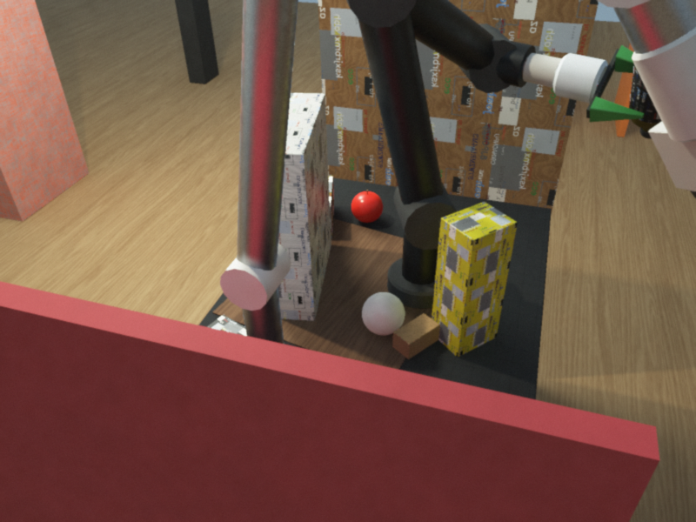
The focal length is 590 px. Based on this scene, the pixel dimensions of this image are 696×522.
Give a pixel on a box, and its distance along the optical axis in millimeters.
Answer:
(305,207), 827 millimeters

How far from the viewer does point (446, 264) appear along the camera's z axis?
83.1cm

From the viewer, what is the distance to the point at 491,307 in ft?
2.854

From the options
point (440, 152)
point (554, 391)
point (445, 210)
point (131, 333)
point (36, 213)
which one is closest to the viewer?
point (131, 333)

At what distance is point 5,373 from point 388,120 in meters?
0.557

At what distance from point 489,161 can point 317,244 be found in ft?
1.862

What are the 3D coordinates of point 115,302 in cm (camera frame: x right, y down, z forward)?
(-79.5, 14.1, 201.7)

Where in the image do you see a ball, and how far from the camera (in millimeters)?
[383,313], 885 millimeters

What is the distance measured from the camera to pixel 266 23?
0.524 metres

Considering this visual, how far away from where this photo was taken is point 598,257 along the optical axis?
217.3cm

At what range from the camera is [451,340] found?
889 millimetres

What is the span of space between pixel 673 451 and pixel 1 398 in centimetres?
157.4

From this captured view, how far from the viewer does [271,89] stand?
1.852 feet

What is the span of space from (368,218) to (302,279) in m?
0.298

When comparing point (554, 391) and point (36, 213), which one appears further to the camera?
point (36, 213)

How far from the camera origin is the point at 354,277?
1046 millimetres

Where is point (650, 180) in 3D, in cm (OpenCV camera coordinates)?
(134.3, -35.8, 262.3)

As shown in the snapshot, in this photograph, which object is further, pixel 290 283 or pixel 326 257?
pixel 326 257

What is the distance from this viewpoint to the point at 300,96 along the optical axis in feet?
3.088
